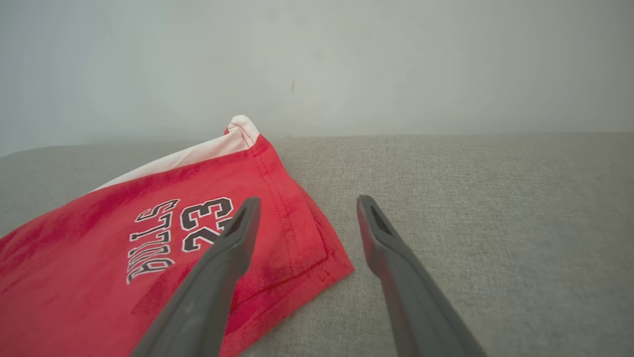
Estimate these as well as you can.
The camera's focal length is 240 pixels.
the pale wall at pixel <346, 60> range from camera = 12 in.
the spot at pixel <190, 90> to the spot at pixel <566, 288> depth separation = 11 in.
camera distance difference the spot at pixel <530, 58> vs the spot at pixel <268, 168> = 3 in.
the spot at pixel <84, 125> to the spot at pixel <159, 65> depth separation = 5 in.
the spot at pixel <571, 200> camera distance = 6 in.
